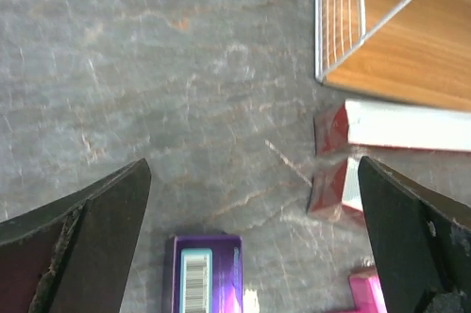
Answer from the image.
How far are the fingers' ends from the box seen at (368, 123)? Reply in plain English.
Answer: Approximately 7.3 in.
